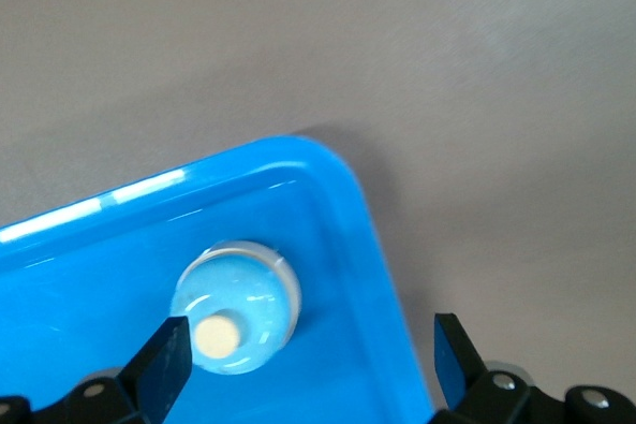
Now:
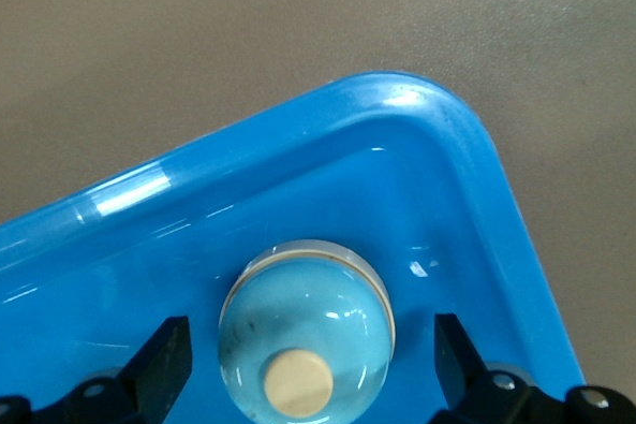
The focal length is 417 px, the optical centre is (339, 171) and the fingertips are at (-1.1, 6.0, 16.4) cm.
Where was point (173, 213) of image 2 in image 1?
[153, 214]
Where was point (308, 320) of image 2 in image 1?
[230, 297]
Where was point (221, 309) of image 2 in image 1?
[178, 284]
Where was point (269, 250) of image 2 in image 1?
[218, 243]
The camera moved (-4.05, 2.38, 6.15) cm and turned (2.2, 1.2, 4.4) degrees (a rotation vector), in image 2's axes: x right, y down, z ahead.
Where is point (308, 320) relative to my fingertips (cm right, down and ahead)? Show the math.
Match in image 1: (230, 297)
Lens distortion: small
With the camera's turn undone = (230, 297) rotated by (-2.2, -1.2, -4.4) degrees = (230, 324)
Shift in x = 230 − 308 = -78 px
Pixels from centre = 230 − 339 = -109 px
Depth = (focal length × move right − pixels from centre × move ahead) / shift = (417 × (-4.05) − (-109) × 6.15) / (-78) = (-1688.85 − (-670.35)) / (-78) = -1018.5 / (-78) = 13.1 cm
Right of the camera = (x − centre x) × depth / focal length = (308 − 339) × 13.1 / 417 = -1.0 cm
Down from the camera = (y − centre y) × depth / focal length = (320 − 171) × 13.1 / 417 = 4.7 cm
Offset = (right, down, depth) − fingertips = (-1.0, 4.7, 13.1) − (-1.1, 6.0, 16.4) = (0.1, -1.3, -3.3) cm
Between the fingers? maybe
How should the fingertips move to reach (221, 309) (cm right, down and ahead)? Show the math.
Match in image 1: (178, 284)
Lens distortion: small
With the camera's turn undone = (178, 284) rotated by (-2.2, -1.2, -4.4) degrees = (176, 315)
Shift in x = 176 − 221 = -45 px
Pixels from centre = 176 − 339 = -163 px
Depth = (focal length × move right − pixels from centre × move ahead) / shift = (417 × (-4.05) − (-163) × 6.15) / (-45) = (-1688.85 − (-1002.45)) / (-45) = -686.4 / (-45) = 15.3 cm
Right of the camera = (x − centre x) × depth / focal length = (221 − 339) × 15.3 / 417 = -4.3 cm
Down from the camera = (y − centre y) × depth / focal length = (309 − 171) × 15.3 / 417 = 5.1 cm
Offset = (right, down, depth) − fingertips = (-4.3, 5.1, 15.3) − (-1.1, 6.0, 16.4) = (-3.2, -0.9, -1.1) cm
Between the fingers? maybe
